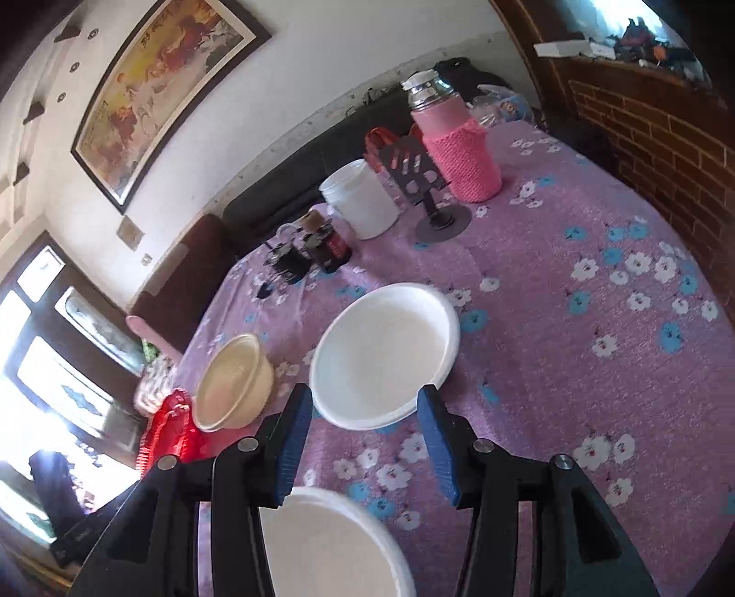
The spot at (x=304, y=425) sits 3.9 in from the camera.
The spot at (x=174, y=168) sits 58.8 in from the camera.
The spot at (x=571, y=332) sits 6.9 in from the camera.
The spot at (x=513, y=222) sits 10.8 in from the camera.
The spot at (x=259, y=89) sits 45.8 in from the camera.
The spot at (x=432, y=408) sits 3.8 in from the camera.
